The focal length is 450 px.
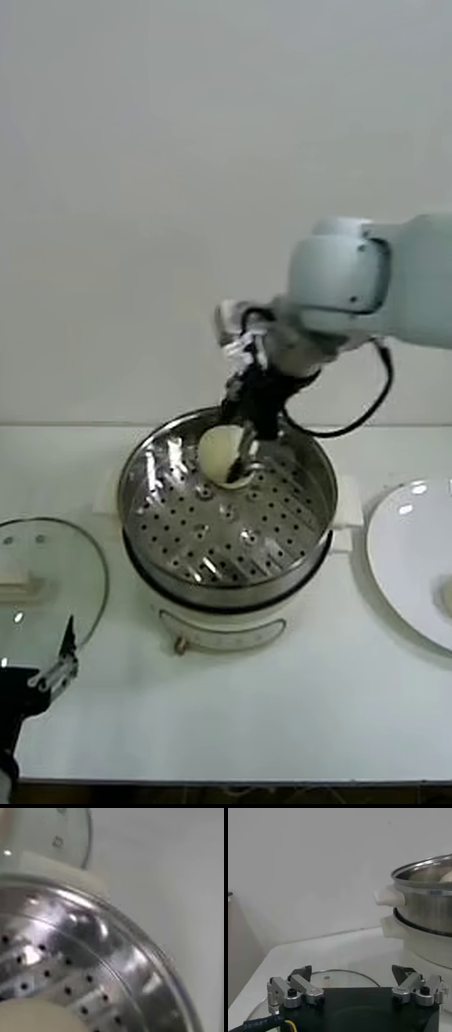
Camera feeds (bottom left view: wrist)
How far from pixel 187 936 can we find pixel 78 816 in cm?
22.3

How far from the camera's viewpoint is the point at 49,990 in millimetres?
391

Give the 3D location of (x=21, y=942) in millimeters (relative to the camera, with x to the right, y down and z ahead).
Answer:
(-82, 20, 396)

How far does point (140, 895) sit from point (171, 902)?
0.047m

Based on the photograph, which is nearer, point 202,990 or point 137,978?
point 137,978

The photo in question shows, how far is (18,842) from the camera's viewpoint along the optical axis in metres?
0.593

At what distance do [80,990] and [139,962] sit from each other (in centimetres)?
6.4

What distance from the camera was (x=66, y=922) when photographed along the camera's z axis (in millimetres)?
394

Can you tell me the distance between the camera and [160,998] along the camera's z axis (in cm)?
36.8

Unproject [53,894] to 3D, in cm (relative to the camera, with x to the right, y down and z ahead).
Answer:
(-4.8, -2.1, 36.2)

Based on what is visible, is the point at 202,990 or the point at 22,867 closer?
the point at 22,867

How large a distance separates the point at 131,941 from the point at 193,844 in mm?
381

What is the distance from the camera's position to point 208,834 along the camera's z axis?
72.5 cm

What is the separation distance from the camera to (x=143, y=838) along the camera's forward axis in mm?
676

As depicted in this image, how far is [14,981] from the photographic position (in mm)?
381

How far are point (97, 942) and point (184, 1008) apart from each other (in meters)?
0.092

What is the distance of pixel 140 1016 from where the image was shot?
39.7 cm

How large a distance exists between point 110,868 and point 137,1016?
28.4 cm

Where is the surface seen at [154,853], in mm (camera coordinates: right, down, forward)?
(55, -93, 674)

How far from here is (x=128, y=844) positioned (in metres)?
0.663
